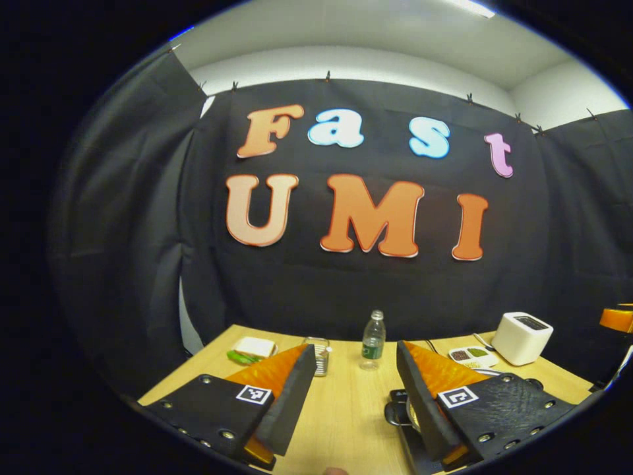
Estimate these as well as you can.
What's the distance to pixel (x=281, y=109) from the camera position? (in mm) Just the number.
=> 789
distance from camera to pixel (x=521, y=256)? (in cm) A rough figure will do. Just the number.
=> 55
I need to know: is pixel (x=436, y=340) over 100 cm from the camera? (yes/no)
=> No
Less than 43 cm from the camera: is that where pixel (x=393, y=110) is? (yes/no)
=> No
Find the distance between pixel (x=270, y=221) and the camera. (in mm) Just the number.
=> 813
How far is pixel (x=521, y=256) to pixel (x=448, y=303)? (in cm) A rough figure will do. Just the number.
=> 40
